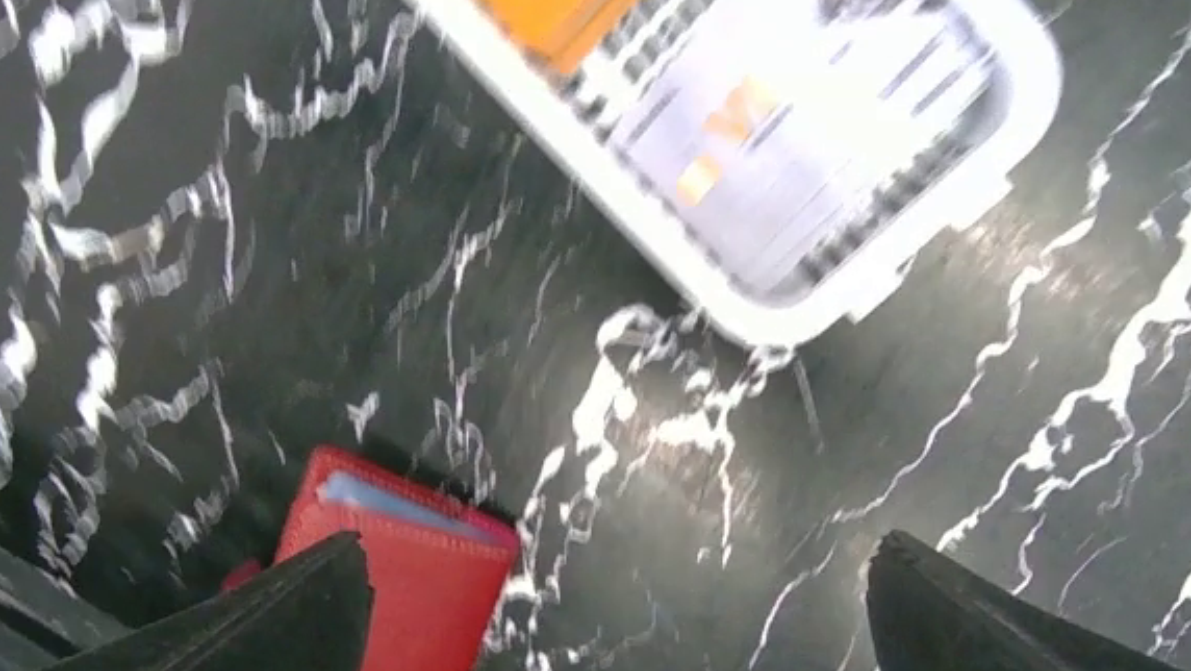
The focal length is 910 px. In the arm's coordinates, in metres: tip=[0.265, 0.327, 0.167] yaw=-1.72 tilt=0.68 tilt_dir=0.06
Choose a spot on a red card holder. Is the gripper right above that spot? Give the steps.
Red card holder: at (440, 569)
Where the gripper would land: (696, 395)
Offset right in the image ≈ -0.081 m
Offset up in the image ≈ -0.057 m
Image right, in the arm's axes = (cos(yaw), sin(yaw)) = (cos(-1.72), sin(-1.72)) = (-0.149, -0.989)
Image up, in the arm's axes = (-sin(yaw), cos(yaw)) = (0.989, -0.149)
Move = offset right × image right + offset up × image up = -0.081 × (-0.149, -0.989) + (-0.057) × (0.989, -0.149) = (-0.044, 0.089) m
Goal = tip + move = (0.265, 0.327) + (-0.044, 0.089) = (0.221, 0.416) m
Length of the move = √((-0.044)² + 0.089²) = 0.099 m
Lined up (within 0.02 m)? 0.099 ≥ 0.02, so no
